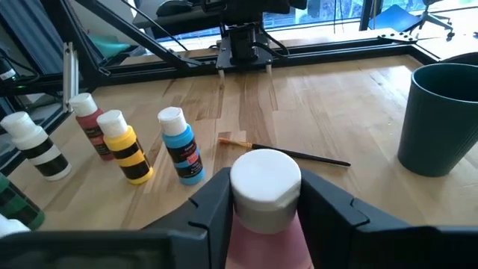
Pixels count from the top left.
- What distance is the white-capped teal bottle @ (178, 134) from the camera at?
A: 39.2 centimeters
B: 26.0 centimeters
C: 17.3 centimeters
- B
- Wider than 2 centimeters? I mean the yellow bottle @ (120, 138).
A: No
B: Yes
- B
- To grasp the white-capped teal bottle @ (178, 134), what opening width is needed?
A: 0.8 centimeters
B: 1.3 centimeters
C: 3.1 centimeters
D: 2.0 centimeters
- C
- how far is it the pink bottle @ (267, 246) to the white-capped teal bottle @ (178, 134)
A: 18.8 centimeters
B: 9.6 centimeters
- A
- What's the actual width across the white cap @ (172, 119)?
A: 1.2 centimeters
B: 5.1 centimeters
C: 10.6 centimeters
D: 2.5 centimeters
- D
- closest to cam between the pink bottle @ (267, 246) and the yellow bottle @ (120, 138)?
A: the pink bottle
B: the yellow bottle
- A
